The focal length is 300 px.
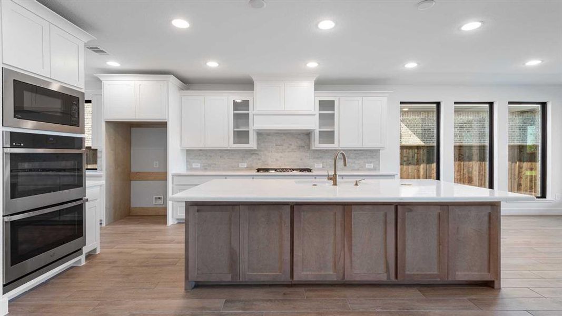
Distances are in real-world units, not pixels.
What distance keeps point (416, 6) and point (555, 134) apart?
16.6 ft

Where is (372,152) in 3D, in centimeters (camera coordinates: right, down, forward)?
(168, -10, 556)

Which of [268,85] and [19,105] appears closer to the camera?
[19,105]

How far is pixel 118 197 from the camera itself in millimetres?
5074

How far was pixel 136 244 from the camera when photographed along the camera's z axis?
3.71 m

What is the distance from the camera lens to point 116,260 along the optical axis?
10.3 feet

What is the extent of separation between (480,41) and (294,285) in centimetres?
332

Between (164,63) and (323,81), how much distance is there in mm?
2586

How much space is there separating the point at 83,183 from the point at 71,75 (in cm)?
101

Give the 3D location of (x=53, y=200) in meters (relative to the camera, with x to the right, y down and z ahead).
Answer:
(-1.89, 0.35, 2.52)

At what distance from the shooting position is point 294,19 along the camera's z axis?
286cm

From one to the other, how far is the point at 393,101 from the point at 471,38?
2270mm

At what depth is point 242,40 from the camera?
11.2 ft

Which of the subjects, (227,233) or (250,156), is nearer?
(227,233)

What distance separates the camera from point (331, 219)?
2391mm

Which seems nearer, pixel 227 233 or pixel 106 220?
pixel 227 233

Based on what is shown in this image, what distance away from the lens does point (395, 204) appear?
7.81 feet

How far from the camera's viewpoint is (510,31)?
313 centimetres

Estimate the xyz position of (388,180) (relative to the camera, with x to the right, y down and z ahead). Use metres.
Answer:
(1.16, 0.25, 3.26)

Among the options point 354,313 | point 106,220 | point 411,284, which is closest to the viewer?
point 354,313

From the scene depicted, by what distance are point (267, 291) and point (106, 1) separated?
8.94 feet

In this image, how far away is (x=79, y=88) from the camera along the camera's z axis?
9.43ft

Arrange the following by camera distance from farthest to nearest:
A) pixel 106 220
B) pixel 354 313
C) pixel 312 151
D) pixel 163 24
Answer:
pixel 312 151 → pixel 106 220 → pixel 163 24 → pixel 354 313
